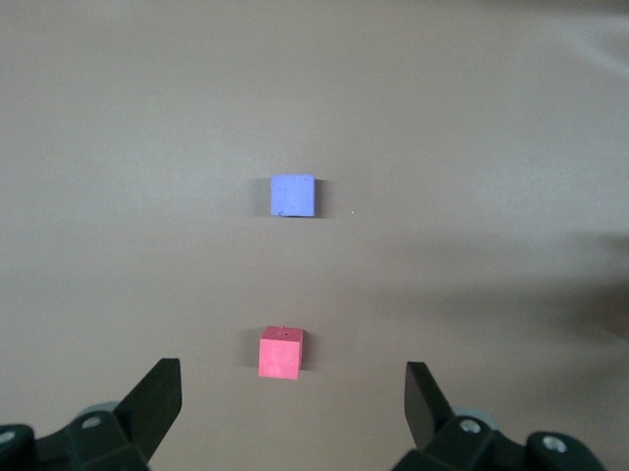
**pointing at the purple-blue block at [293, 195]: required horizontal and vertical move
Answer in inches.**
left 1.0 inches and up 3.6 inches

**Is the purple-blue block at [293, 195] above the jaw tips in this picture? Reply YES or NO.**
YES

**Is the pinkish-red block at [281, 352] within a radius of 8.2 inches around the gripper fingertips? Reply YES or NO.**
NO

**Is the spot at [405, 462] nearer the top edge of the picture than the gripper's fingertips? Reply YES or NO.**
NO

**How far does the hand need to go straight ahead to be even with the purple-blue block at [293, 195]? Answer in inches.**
about 15.4 inches

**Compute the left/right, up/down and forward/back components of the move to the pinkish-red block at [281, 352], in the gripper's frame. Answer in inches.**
left 1.7 inches, down 5.5 inches and forward 15.4 inches

